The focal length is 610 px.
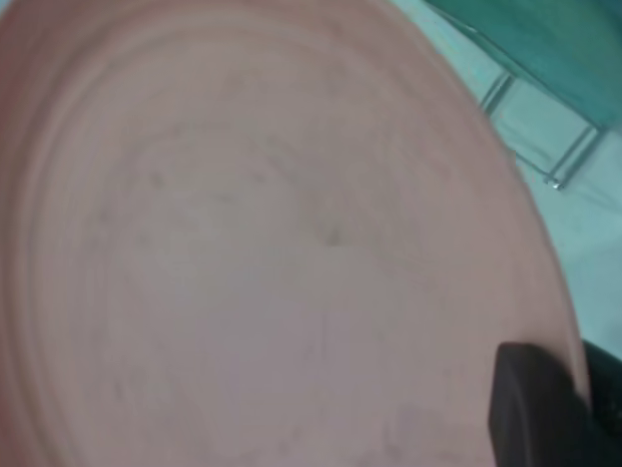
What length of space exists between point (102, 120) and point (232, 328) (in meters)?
0.072

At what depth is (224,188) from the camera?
16.2cm

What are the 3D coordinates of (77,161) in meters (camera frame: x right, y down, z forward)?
(-0.071, -0.022, 0.186)

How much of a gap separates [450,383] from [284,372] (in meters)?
0.045

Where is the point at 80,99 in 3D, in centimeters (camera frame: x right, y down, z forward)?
(-6.8, -4.0, 18.0)

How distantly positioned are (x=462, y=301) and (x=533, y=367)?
2.4cm

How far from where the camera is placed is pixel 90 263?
189mm

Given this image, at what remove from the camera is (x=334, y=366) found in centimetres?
15.1

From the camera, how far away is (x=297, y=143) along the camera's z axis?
0.149 m

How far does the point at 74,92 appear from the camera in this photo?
0.180 m

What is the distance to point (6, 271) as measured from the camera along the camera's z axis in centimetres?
20.1

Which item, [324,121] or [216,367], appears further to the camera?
[216,367]

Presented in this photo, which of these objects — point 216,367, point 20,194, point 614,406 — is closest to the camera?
point 614,406

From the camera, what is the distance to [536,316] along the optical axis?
0.119 m

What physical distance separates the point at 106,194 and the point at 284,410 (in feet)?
0.272

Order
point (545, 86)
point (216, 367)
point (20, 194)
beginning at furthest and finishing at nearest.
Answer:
point (545, 86) → point (20, 194) → point (216, 367)

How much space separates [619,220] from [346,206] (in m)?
0.218

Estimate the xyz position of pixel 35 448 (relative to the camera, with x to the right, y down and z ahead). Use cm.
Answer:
(-9.2, 7.2, 20.4)

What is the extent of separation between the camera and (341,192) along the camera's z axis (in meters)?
0.145

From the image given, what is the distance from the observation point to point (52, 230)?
0.636 ft

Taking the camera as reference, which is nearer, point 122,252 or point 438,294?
point 438,294

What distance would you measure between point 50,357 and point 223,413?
0.227 ft

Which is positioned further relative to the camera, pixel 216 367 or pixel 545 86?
pixel 545 86
